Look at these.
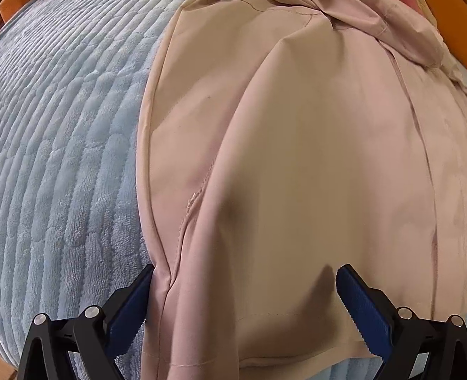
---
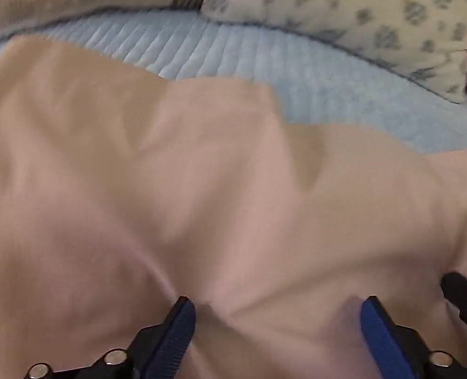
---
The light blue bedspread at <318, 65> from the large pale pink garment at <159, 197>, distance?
7in
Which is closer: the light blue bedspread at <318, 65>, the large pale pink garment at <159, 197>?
The large pale pink garment
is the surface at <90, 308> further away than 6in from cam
No
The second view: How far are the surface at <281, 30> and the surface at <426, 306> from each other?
11in
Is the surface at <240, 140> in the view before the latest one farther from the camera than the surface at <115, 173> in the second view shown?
No
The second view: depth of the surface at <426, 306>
4in
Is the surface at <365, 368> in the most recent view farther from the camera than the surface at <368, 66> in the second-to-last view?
No
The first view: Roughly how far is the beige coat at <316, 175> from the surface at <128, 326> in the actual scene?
5in
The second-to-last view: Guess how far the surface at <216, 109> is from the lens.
5in
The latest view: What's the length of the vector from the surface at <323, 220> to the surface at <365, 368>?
3in
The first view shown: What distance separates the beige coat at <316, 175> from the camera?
5in
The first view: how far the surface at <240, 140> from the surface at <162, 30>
8in
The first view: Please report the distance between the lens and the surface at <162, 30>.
7in
